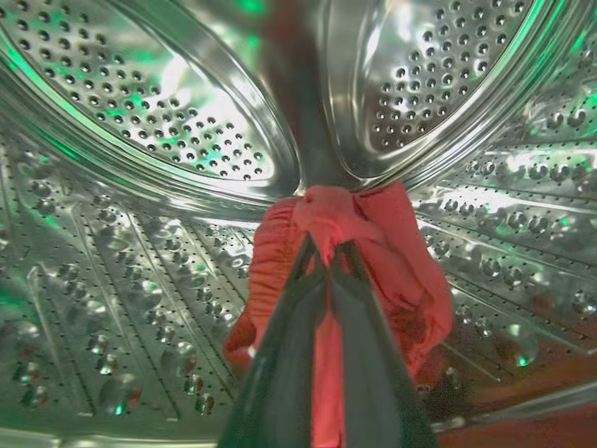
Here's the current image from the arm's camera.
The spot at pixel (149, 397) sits 18.5 centimetres from the camera.
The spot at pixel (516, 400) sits 13.5 centimetres from the camera.
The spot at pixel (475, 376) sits 15.9 centimetres from the camera.
